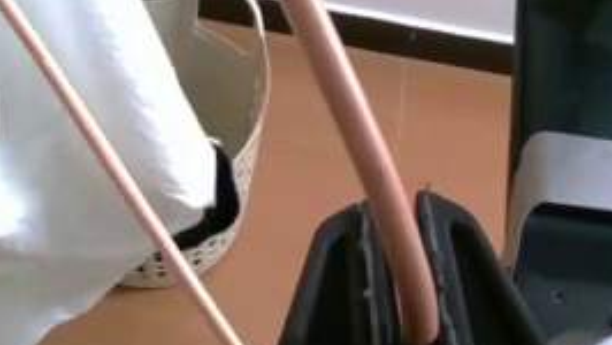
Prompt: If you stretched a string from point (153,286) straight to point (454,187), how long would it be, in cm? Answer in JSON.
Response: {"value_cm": 62.5}

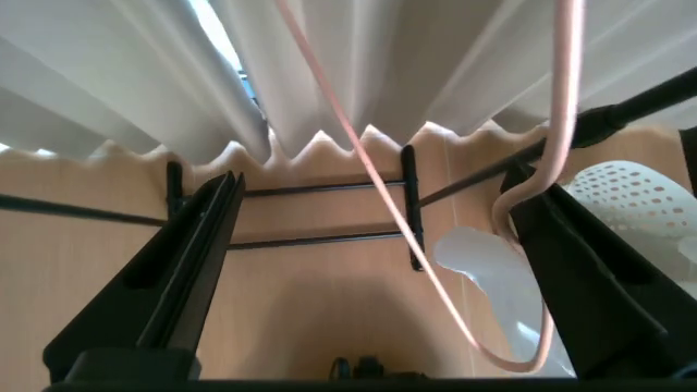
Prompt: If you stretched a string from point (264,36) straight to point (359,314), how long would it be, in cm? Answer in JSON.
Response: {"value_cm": 84.7}

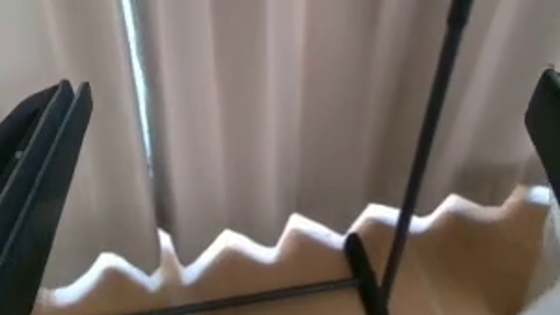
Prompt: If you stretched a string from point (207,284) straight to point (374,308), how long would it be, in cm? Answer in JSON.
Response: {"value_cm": 37.0}

